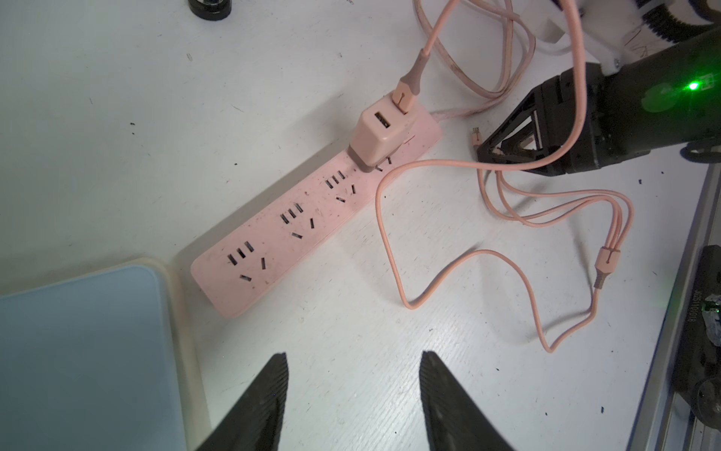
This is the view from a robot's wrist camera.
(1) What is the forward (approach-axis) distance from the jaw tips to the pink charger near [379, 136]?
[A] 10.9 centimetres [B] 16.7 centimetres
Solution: [A] 10.9 centimetres
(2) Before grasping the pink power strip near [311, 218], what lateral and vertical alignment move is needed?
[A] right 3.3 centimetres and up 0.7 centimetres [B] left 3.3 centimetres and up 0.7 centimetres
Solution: [B] left 3.3 centimetres and up 0.7 centimetres
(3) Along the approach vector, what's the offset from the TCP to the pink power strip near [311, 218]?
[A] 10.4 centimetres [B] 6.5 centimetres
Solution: [A] 10.4 centimetres
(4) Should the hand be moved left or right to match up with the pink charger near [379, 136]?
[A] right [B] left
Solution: [A] right
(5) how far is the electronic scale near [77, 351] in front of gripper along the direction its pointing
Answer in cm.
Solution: 2.7 centimetres
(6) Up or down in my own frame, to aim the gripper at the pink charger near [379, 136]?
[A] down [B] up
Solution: [B] up
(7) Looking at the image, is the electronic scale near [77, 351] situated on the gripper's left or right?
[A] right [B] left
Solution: [B] left
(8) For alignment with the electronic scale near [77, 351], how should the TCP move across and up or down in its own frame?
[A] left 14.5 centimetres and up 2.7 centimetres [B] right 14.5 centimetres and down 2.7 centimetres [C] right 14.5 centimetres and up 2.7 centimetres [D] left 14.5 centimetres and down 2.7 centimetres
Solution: [D] left 14.5 centimetres and down 2.7 centimetres
